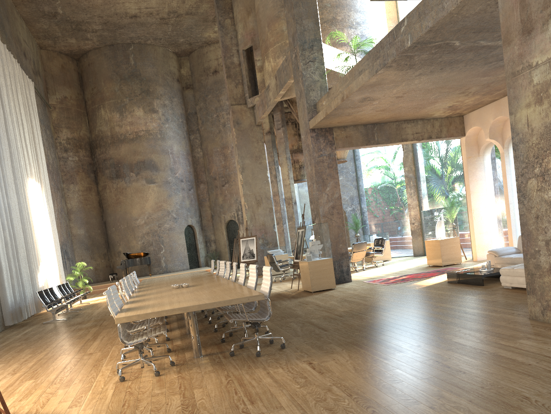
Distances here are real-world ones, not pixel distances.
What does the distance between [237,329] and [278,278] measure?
31.2 feet

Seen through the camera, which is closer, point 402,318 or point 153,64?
point 402,318

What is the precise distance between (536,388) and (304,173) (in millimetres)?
18413

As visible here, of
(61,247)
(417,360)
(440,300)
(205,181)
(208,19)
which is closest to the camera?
(417,360)

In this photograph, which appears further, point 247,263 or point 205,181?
point 205,181

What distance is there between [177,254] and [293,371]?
20.4 meters

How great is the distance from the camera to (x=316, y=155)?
12169 millimetres

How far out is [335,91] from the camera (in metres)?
11.0

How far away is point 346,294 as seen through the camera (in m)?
9.96

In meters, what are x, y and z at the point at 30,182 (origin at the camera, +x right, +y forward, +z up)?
(-8.24, 16.65, 0.79)

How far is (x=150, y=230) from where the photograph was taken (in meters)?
24.1

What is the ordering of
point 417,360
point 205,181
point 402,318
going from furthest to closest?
1. point 205,181
2. point 402,318
3. point 417,360

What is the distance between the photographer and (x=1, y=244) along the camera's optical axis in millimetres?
12370

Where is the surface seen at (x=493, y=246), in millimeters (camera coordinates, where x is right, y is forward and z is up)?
(14907, 33074, -2658)

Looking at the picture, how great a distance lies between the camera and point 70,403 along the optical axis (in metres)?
4.65

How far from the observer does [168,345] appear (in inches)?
274

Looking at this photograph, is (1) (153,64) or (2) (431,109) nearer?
(2) (431,109)

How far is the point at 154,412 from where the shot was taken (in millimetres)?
4034

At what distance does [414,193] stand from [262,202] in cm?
563

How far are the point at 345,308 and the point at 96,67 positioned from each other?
69.2 ft

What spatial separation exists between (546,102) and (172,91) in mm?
22643

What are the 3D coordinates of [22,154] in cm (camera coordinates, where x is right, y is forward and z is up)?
(-821, 1616, 166)

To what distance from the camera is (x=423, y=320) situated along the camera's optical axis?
20.8 feet
